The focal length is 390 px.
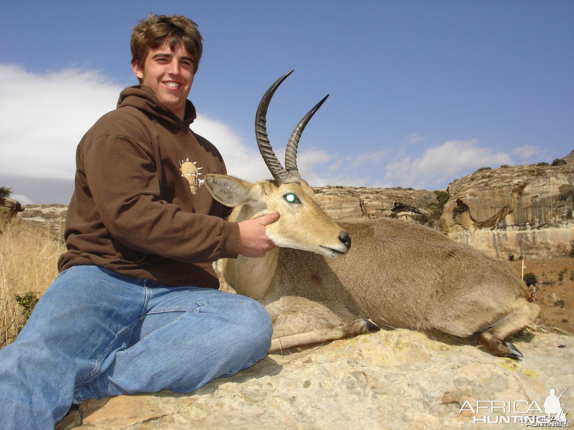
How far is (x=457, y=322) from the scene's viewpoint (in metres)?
4.73

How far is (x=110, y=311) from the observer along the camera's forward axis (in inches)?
129

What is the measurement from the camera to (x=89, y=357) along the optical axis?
311 cm

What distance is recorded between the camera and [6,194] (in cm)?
2206

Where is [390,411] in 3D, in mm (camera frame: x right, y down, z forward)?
(856, 1632, 3193)

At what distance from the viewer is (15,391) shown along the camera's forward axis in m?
2.52

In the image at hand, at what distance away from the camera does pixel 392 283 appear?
5.21 metres

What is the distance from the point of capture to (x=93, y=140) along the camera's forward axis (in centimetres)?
346

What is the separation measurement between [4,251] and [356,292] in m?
7.66

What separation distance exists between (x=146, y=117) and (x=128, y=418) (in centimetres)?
289

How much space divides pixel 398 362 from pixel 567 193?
152ft

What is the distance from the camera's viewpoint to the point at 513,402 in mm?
3355

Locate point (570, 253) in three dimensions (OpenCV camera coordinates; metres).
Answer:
(30.29, 4.11, 41.19)

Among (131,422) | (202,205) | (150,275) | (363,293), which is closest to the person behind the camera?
(131,422)

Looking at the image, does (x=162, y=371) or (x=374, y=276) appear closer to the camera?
(x=162, y=371)

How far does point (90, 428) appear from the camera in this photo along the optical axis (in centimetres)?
284

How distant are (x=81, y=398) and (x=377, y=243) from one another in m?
4.05

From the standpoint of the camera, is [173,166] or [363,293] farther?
[363,293]

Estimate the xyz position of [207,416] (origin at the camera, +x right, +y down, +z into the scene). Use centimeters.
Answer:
(-62, 159, 304)

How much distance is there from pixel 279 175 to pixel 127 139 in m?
2.01

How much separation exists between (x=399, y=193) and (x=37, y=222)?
3349 cm

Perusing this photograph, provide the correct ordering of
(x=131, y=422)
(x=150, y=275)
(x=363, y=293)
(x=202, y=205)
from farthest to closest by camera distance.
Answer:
1. (x=363, y=293)
2. (x=202, y=205)
3. (x=150, y=275)
4. (x=131, y=422)
